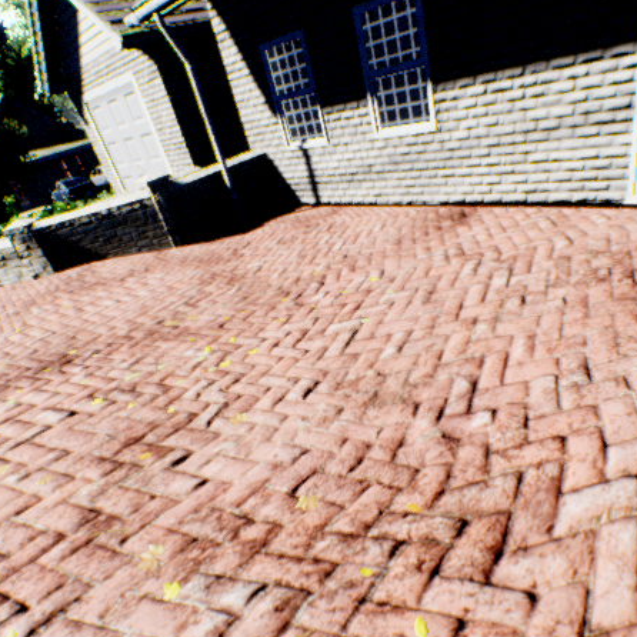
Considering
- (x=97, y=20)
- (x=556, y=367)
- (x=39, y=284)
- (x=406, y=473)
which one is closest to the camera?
(x=406, y=473)

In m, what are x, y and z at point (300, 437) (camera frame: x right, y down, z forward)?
(-0.11, 0.78, 2.92)

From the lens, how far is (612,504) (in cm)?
205

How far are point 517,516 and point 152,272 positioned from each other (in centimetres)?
596

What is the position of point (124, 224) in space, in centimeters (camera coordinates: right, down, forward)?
(-316, -150, 763)

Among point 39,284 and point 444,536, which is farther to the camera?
point 39,284

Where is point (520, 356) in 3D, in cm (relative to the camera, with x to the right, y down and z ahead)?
(143, 27, 319)

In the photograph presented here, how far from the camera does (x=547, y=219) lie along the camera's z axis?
537 centimetres

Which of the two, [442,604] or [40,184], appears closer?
[442,604]

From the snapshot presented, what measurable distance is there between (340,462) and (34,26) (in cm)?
1373

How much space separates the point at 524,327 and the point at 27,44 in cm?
3952

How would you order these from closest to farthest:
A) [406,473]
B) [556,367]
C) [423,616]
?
1. [423,616]
2. [406,473]
3. [556,367]

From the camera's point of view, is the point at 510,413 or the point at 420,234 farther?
the point at 420,234

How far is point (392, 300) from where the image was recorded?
4.40 metres

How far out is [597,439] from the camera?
2397mm

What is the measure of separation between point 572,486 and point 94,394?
3.62 meters

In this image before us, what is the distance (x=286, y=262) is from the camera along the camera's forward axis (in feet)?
20.0

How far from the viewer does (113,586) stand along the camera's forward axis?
7.27ft

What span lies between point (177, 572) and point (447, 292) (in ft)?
10.5

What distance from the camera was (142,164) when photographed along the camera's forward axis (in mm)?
12559

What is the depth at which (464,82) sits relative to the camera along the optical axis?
5.64 metres

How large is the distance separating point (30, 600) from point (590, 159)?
614 centimetres

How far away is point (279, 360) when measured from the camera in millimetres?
3858
